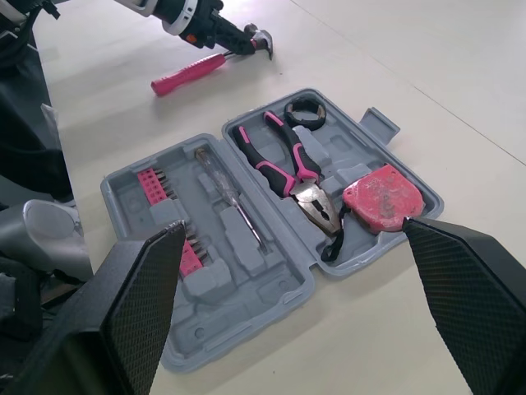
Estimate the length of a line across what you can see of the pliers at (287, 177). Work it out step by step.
Physical size ~ 4.6 cm
Edges: (272, 189), (312, 160)
Size in the image = sqrt((312 - 272)**2 + (189 - 160)**2) = 49 px
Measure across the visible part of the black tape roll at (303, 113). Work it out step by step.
Physical size ~ 4.4 cm
Edges: (285, 113), (325, 113)
Size in the image = 325 - 285 = 40 px
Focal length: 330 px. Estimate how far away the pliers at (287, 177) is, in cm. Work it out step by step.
Distance = focal length * physical size / size in the image = 330 * 4.6 / 49 = 31.0 cm
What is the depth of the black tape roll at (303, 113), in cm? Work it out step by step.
Distance = focal length * physical size / size in the image = 330 * 4.4 / 40 = 36.3 cm
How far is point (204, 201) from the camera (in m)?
0.30
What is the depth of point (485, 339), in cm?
6.7
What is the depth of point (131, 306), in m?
0.06
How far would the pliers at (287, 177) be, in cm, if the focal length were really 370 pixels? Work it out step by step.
Distance = focal length * physical size / size in the image = 370 * 4.6 / 49 = 34.7 cm
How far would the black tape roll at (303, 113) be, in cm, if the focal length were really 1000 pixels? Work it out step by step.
Distance = focal length * physical size / size in the image = 1000 * 4.4 / 40 = 110.0 cm
